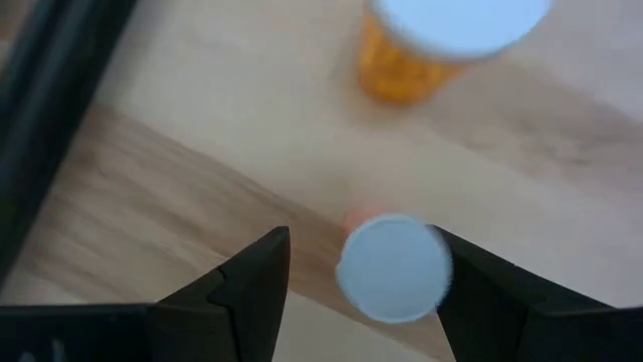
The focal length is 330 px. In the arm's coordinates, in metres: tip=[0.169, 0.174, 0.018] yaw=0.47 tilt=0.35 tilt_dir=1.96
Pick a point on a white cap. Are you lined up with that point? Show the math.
White cap: at (394, 267)
Going straight down, the gripper lands at: (354, 240)
Error right in the picture ≈ 0.005 m
Error up in the picture ≈ 0.000 m
Picture right, in the arm's axes = (cos(yaw), sin(yaw)) = (cos(0.47), sin(0.47)) = (0.892, 0.453)
Picture up, in the arm's axes = (-sin(yaw), cos(yaw)) = (-0.453, 0.892)
Move = error right × picture right + error up × picture up = 0.005 × (0.892, 0.453) + 0.000 × (-0.453, 0.892) = (0.004, 0.002) m
Goal = tip + move = (0.169, 0.174) + (0.004, 0.002) = (0.173, 0.176) m
Distance to move = √(0.004² + 0.002²) = 0.004 m
Lined up (within 0.02 m)? 0.004 < 0.02, so yes
